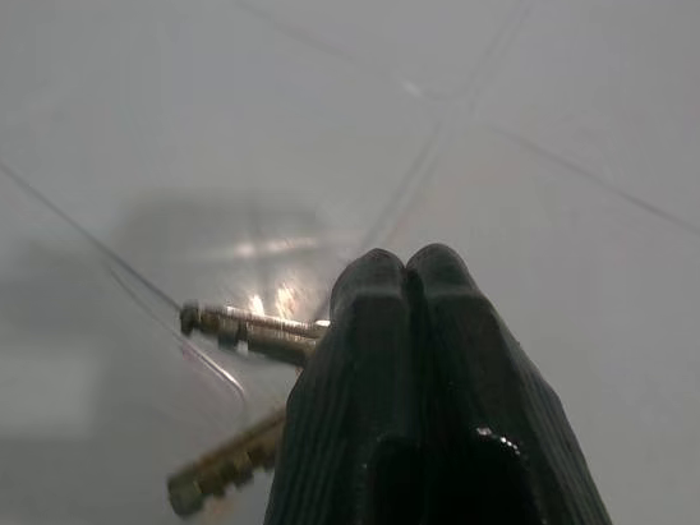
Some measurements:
Query: Of the brass keys near (x=248, y=325) and the point at (x=493, y=193), which one is farther from the camera?
Result: The point at (x=493, y=193).
Query: Checking: how far is the point at (x=284, y=127) from my camera right now, in cm?
Result: Approximately 14.5 cm.
Query: How far does the point at (x=220, y=261) lie from the point of view of this shot, in cm?
Result: Approximately 11.6 cm.
Query: If I'm looking through this camera, how far away is the point at (x=211, y=136), in cm?
Result: Approximately 14.0 cm.
Query: The point at (x=220, y=261) to the brass keys near (x=248, y=325), how far, in cm?
Result: Approximately 1.6 cm.
Query: distance from camera to the point at (x=308, y=124), in cm?
Result: Approximately 14.7 cm.
Query: Tell me how far into the scene the point at (x=210, y=496) sits, measured from the camera. I need it in cm.
Result: Approximately 9.4 cm.
